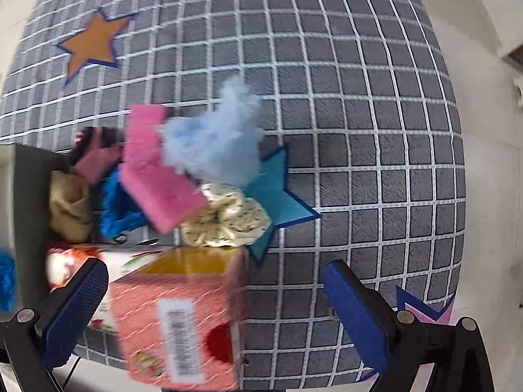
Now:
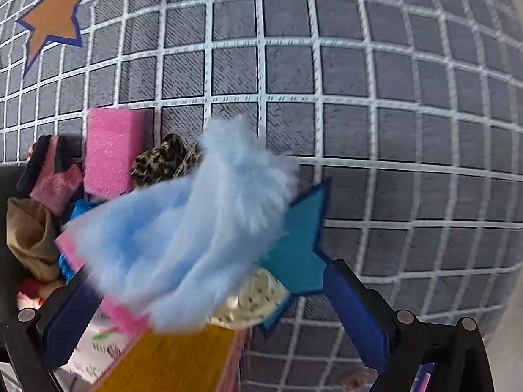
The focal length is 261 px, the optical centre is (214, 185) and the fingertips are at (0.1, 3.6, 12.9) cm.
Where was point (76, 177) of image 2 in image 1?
[115, 153]
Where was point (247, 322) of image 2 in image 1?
[241, 240]
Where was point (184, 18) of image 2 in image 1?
[194, 52]
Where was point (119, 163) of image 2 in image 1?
[151, 138]
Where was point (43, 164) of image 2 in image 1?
[89, 142]
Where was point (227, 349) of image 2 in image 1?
[226, 263]
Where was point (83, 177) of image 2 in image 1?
[122, 152]
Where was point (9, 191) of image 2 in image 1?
[52, 168]
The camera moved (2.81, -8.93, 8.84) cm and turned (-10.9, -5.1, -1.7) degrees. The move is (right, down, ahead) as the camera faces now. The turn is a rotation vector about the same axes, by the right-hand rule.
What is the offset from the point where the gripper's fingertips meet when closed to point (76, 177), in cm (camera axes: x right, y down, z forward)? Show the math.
Match in image 1: (115, 153)
Lens distortion: significant, but it mostly cancels in the depth
With the camera's turn undone = (115, 153) rotated by (10.9, 5.1, 1.7) degrees = (139, 100)
Parallax in y = 100 - 177 = -77 px
Pixels from centre = 100 - 185 = -85 px
Depth = (focal length * move down - pixels from centre * move ahead) / parallax = (261 * (-8.93) - (-85) * 8.84) / (-77) = (-2330.73 - (-751.4)) / (-77) = -1579.33 / (-77) = 20.5 cm
Right of the camera ~ -12.0 cm
Down from the camera ~ -0.7 cm
From the fingertips = (right, down, depth) - fingertips = (-12.0, -0.7, 20.5) - (0.1, 3.6, 12.9) = (-12.1, -4.3, 7.6) cm
Between the fingers? no
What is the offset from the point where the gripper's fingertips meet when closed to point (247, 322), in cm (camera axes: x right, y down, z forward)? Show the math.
Match in image 1: (241, 240)
Lens distortion: too large to triangulate
Estimated depth ~ 16.6 cm
Right of the camera ~ 2.4 cm
Down from the camera ~ 9.7 cm
From the fingertips = (right, down, depth) - fingertips = (2.4, 9.7, 16.6) - (0.1, 3.6, 12.9) = (2.3, 6.1, 3.7) cm
Between the fingers? no
